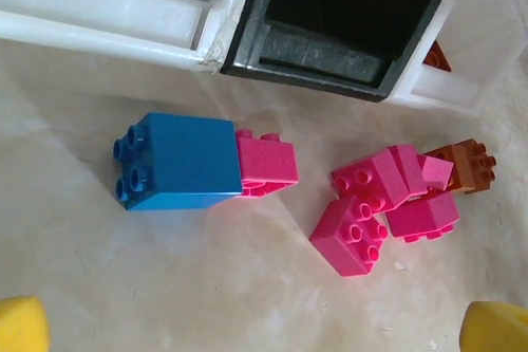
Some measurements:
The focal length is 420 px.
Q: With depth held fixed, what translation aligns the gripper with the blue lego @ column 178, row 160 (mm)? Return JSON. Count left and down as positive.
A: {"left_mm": 28, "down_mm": -6}
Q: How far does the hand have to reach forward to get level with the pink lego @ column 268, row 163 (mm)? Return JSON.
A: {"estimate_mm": 96}
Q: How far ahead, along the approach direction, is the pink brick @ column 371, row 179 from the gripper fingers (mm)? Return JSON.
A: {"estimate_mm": 136}
